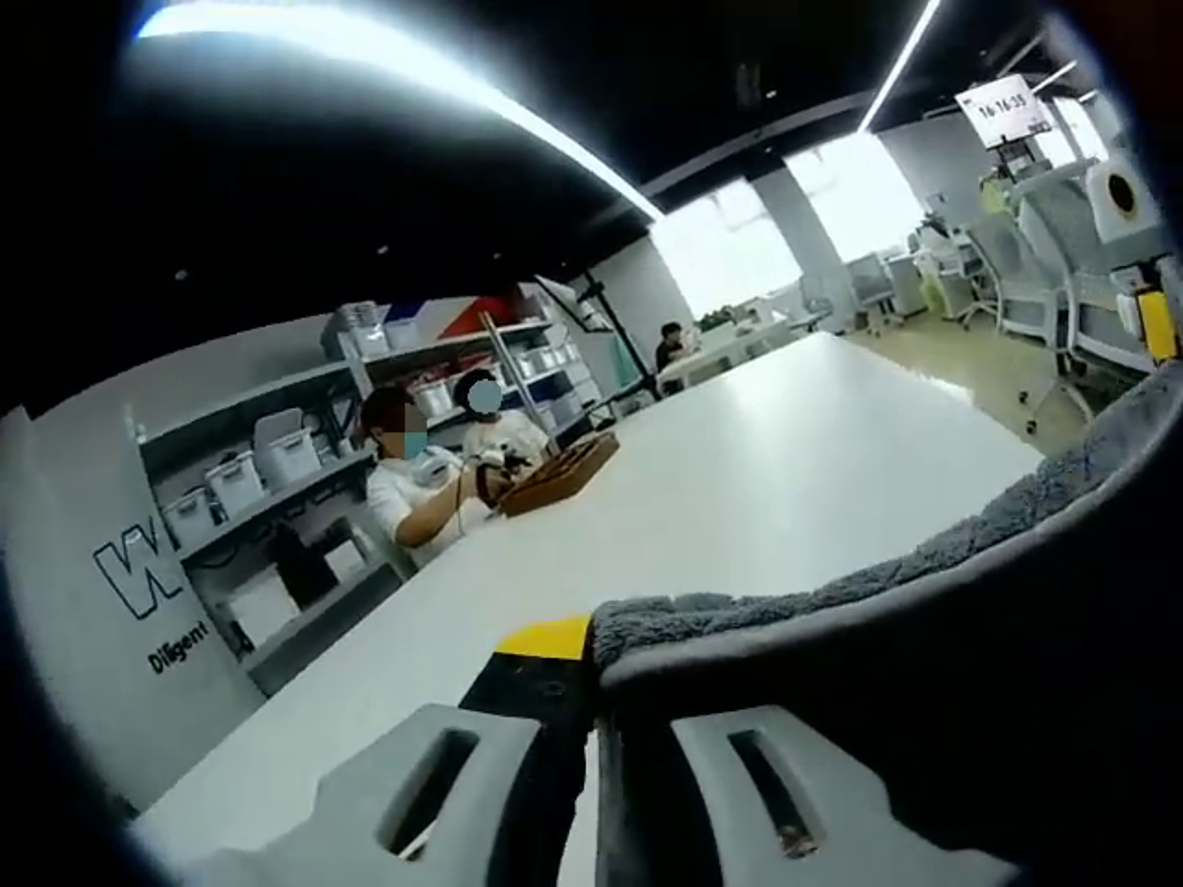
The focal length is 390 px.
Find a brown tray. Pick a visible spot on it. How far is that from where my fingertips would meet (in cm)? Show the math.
Where the fingertips would meet: pixel (590, 593), depth ≈ 12.4 cm
Brown tray: pixel (564, 475), depth ≈ 94.8 cm
Ahead = object depth - fingertip depth = 94.8 - 12.4 = 82.4 cm
Right of the fingertips ≈ -7.9 cm
Down from the fingertips ≈ 3.1 cm
Distance = √(ahead² + right² + down²) = √(82.4² + (-7.9)² + 3.1²) = 82.8 cm
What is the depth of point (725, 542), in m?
0.406
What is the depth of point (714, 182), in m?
4.580
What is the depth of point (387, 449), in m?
1.362
